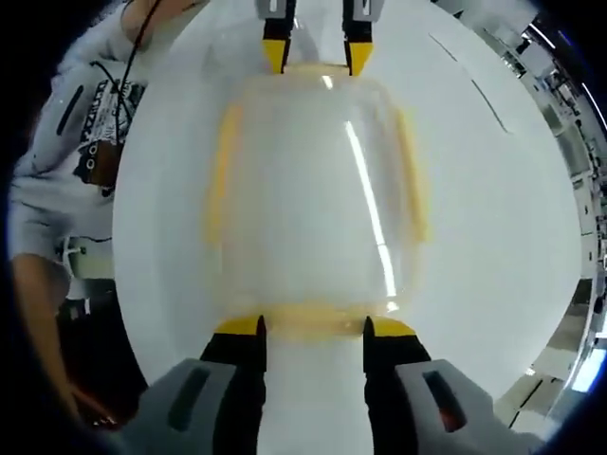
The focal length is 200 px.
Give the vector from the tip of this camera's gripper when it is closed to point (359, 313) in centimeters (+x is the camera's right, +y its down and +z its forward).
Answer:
(2.0, 0.3, 0.3)

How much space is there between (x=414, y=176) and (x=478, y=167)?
98 mm

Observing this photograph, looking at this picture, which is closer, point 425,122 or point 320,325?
point 320,325

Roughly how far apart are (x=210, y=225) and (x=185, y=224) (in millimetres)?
24

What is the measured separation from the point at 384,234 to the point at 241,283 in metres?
0.107

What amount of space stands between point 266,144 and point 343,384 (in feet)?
0.654

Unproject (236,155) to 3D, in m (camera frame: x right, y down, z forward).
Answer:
(-0.062, -0.059, 0.141)

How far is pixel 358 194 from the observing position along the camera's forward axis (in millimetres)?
142

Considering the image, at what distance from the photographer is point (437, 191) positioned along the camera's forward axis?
0.146 meters

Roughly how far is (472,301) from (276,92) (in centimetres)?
26.9

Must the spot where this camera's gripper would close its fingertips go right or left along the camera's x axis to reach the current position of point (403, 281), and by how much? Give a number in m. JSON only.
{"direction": "right", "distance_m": 0.054}

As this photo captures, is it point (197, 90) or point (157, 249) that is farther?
point (197, 90)

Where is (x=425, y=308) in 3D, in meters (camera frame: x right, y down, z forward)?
(0.087, 0.062, 0.133)

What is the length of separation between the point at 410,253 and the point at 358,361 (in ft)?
0.299

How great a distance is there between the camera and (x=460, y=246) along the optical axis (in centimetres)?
14.2

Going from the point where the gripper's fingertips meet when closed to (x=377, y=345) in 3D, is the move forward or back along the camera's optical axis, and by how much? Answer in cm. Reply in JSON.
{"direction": "back", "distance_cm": 5.4}

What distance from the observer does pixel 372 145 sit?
0.148 meters

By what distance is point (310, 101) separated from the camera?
0.151 m

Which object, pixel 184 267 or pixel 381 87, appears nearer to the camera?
pixel 184 267

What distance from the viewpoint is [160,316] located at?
0.121 meters

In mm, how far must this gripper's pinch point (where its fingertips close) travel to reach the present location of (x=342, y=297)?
13

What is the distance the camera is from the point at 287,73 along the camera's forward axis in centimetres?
15.6

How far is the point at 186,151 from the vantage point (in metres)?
0.141

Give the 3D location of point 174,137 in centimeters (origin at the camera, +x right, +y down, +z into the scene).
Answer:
(-13.6, -9.0, 14.2)

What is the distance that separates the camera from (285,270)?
0.435ft
